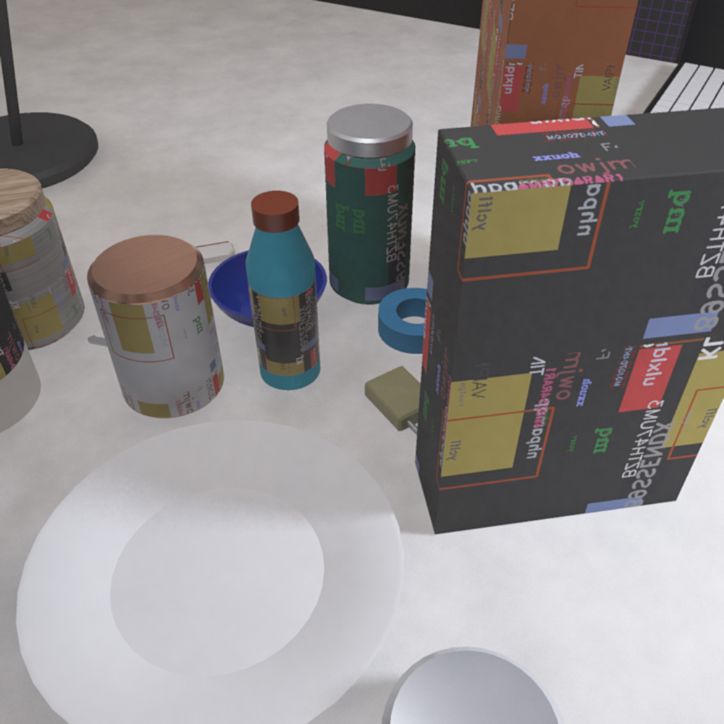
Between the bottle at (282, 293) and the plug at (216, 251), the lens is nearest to the bottle.
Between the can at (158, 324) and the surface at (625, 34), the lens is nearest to the surface at (625, 34).
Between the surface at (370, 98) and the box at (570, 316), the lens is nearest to the box at (570, 316).
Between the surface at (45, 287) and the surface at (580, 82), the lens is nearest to the surface at (580, 82).
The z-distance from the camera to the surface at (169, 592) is 42.1 cm.
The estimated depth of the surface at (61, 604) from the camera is 40.7 cm.
